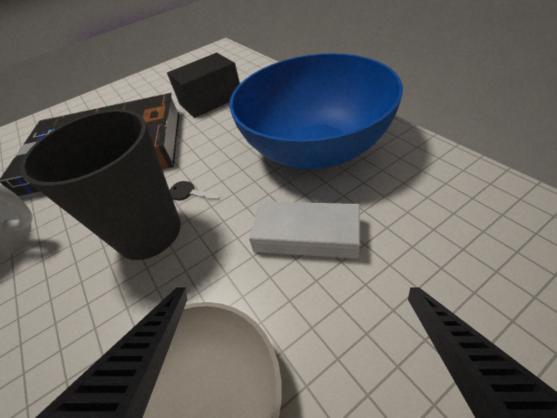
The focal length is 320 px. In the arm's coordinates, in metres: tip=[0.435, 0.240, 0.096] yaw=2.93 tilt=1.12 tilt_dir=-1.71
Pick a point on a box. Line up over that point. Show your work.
Box: pixel (306, 229)
Spot straight below the gripper: (311, 361)
Error right in the picture ≈ 0.004 m
Error up in the picture ≈ 0.092 m
Picture right, in the arm's axes = (cos(yaw), sin(yaw)) = (cos(2.93), sin(2.93)) = (-0.978, 0.210)
Picture up, in the arm's axes = (-sin(yaw), cos(yaw)) = (-0.210, -0.978)
Move = error right · picture right + error up · picture up = 0.004 · (-0.978, 0.210) + 0.092 · (-0.210, -0.978) = (-0.023, -0.089) m
Goal = tip + move = (0.435, 0.240) + (-0.023, -0.089) = (0.412, 0.151) m
Distance to move = √((-0.023)² + (-0.089)²) = 0.092 m
Lined up already (within 0.02 m)? 0.092 ≥ 0.02, so no
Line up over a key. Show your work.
Key: pixel (187, 191)
Spot straight below the gripper: (311, 361)
Error right in the picture ≈ -0.115 m
Error up in the picture ≈ 0.169 m
Picture right, in the arm's axes = (cos(yaw), sin(yaw)) = (cos(2.93), sin(2.93)) = (-0.978, 0.210)
Picture up, in the arm's axes = (-sin(yaw), cos(yaw)) = (-0.210, -0.978)
Move = error right · picture right + error up · picture up = -0.115 · (-0.978, 0.210) + 0.169 · (-0.210, -0.978) = (0.077, -0.189) m
Goal = tip + move = (0.435, 0.240) + (0.077, -0.189) = (0.512, 0.051) m
Distance to move = √(0.077² + (-0.189)²) = 0.204 m
Lined up already (within 0.02 m)? 0.204 ≥ 0.02, so no
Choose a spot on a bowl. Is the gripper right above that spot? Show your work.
Bowl: pixel (217, 367)
Spot straight below the gripper: (311, 361)
Error right in the picture ≈ -0.061 m
Error up in the picture ≈ -0.003 m
Picture right, in the arm's axes = (cos(yaw), sin(yaw)) = (cos(2.93), sin(2.93)) = (-0.978, 0.210)
Picture up, in the arm's axes = (-sin(yaw), cos(yaw)) = (-0.210, -0.978)
Move = error right · picture right + error up · picture up = -0.061 · (-0.978, 0.210) + (-0.003) · (-0.210, -0.978) = (0.060, -0.010) m
Goal = tip + move = (0.435, 0.240) + (0.060, -0.010) = (0.495, 0.230) m
Distance to move = √(0.060² + (-0.010)²) = 0.061 m
Lined up (within 0.02 m)? 0.061 ≥ 0.02, so no
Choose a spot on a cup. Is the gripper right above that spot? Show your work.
Cup: pixel (112, 192)
Spot straight below the gripper: (311, 361)
Error right in the picture ≈ -0.121 m
Error up in the picture ≈ 0.087 m
Picture right, in the arm's axes = (cos(yaw), sin(yaw)) = (cos(2.93), sin(2.93)) = (-0.978, 0.210)
Picture up, in the arm's axes = (-sin(yaw), cos(yaw)) = (-0.210, -0.978)
Move = error right · picture right + error up · picture up = -0.121 · (-0.978, 0.210) + 0.087 · (-0.210, -0.978) = (0.100, -0.110) m
Goal = tip + move = (0.435, 0.240) + (0.100, -0.110) = (0.535, 0.130) m
Distance to move = √(0.100² + (-0.110)²) = 0.149 m
Lined up (within 0.02 m)? 0.149 ≥ 0.02, so no
